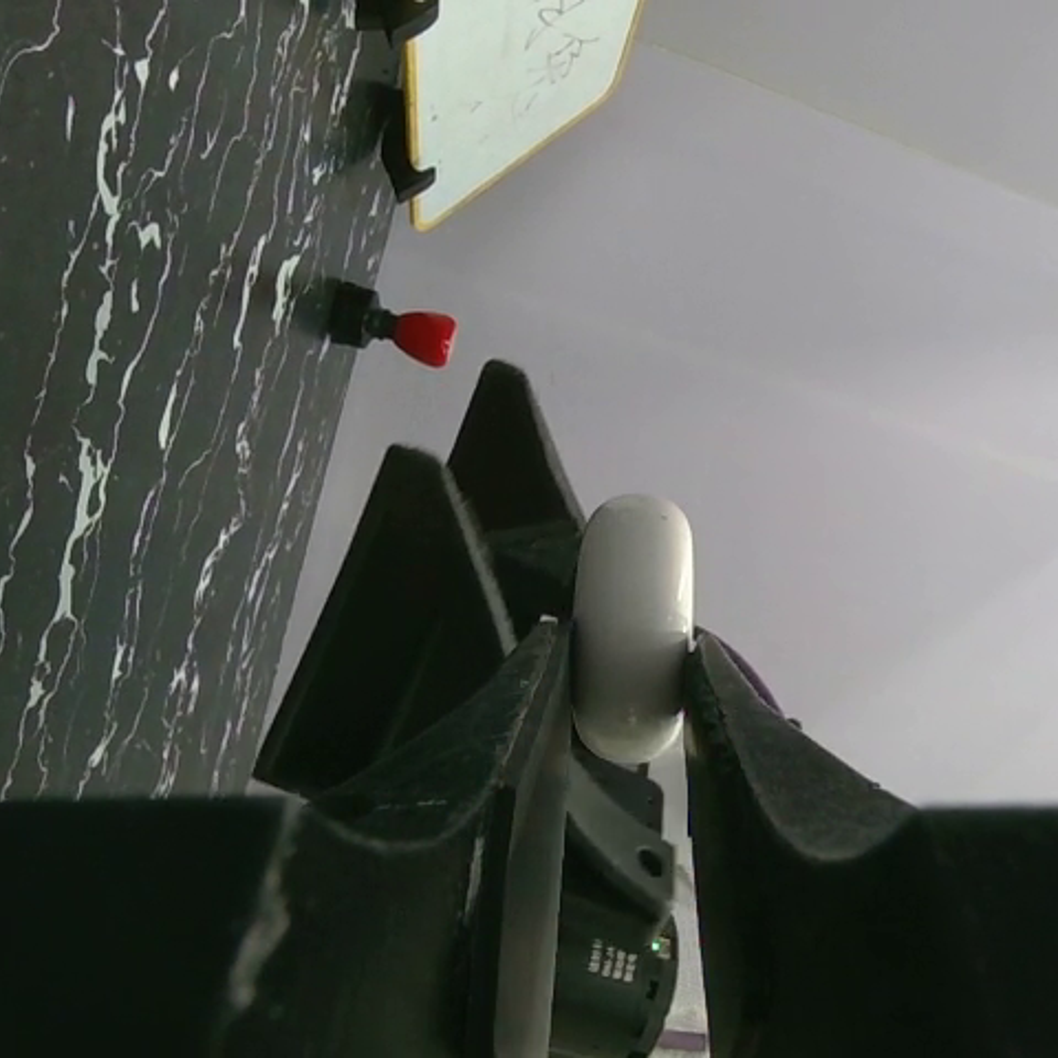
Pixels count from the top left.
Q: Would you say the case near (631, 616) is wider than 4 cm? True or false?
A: False.
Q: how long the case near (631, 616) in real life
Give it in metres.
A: ~0.045 m.
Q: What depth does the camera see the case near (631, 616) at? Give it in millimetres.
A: ~139 mm.
